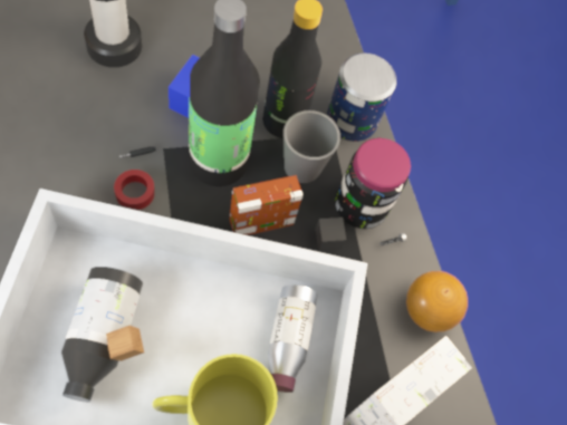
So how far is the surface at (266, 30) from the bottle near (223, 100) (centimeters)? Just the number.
32.9
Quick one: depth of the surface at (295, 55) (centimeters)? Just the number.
82.2
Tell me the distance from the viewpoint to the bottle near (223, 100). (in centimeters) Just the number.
75.5
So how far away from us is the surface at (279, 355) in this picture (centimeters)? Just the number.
80.3
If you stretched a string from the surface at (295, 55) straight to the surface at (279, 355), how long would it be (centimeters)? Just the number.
34.2
